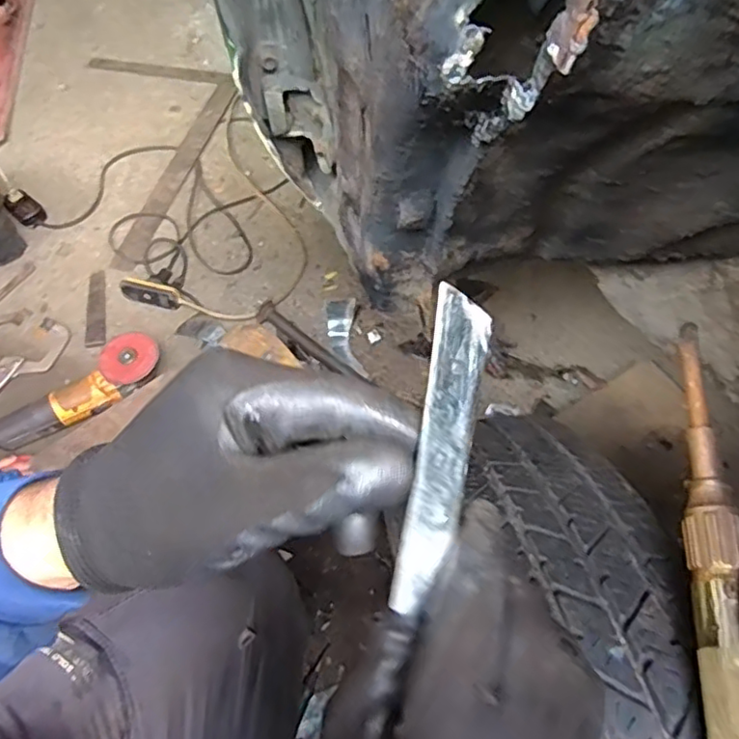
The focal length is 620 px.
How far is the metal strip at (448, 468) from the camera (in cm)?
23.2
